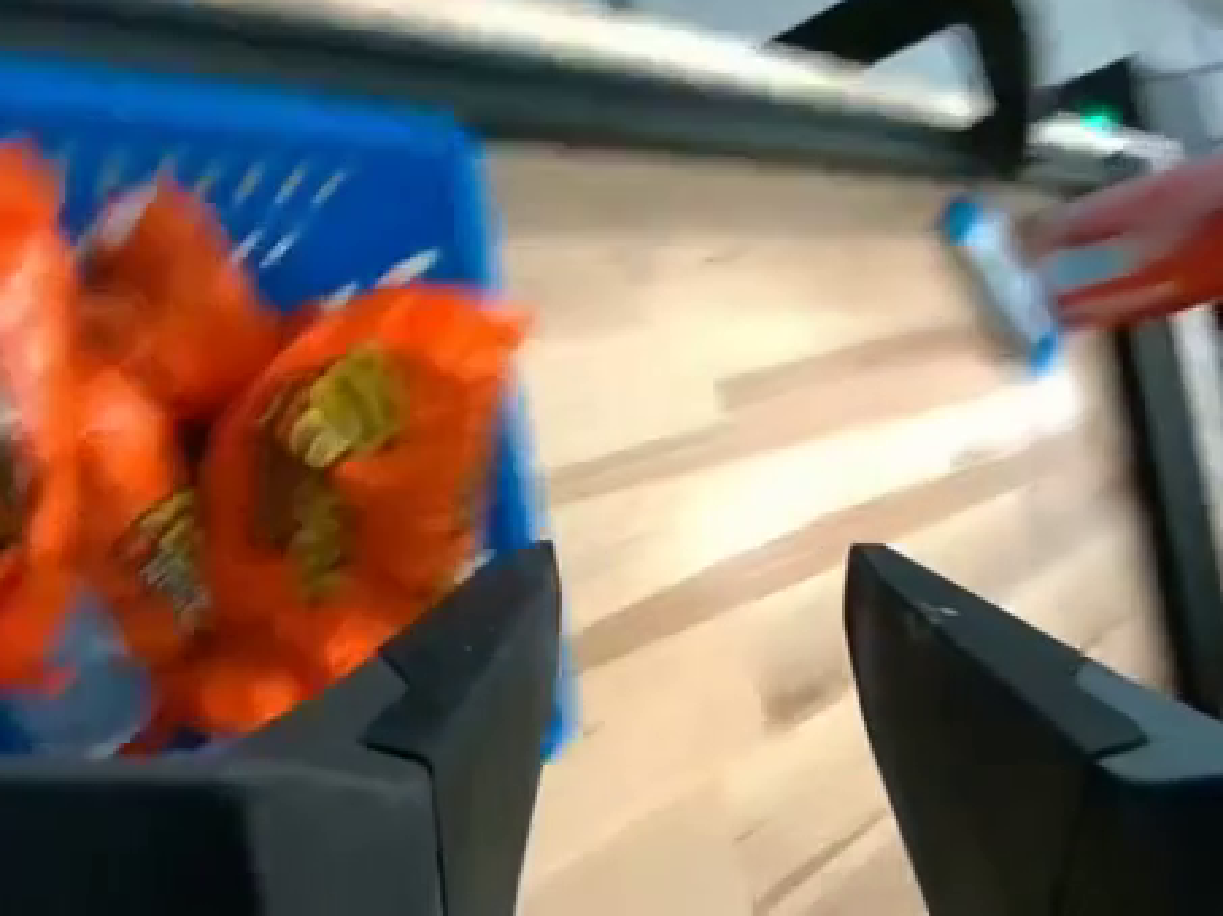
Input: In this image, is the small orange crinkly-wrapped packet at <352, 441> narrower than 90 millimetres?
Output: yes
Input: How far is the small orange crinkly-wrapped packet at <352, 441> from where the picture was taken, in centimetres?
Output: 13.7 centimetres
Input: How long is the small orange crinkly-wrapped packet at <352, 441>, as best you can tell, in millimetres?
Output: 62 millimetres
